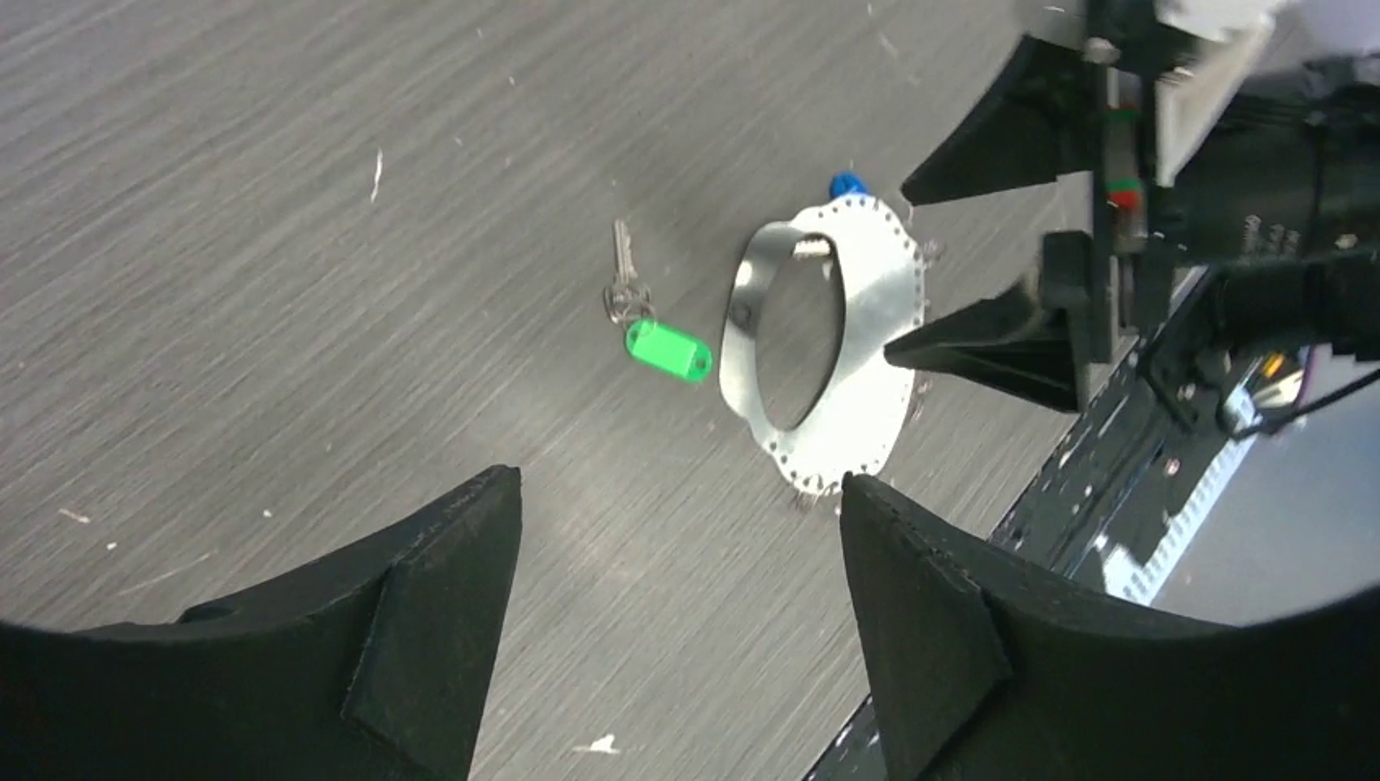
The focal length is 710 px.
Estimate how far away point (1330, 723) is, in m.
0.040
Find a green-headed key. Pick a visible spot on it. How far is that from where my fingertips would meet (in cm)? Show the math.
Where the fingertips would meet: at (678, 479), depth ~ 14.9 cm
Green-headed key: at (663, 349), depth ~ 36.4 cm
Ahead = object depth - fingertip depth = 36.4 - 14.9 = 21.5 cm
Right of the fingertips ~ -1.1 cm
Down from the fingertips ~ -4.2 cm
Total distance = sqrt(ahead**2 + right**2 + down**2) = sqrt(21.5**2 + (-1.1)**2 + (-4.2)**2) = 21.9 cm
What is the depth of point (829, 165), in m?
0.413
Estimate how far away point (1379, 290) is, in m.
0.404
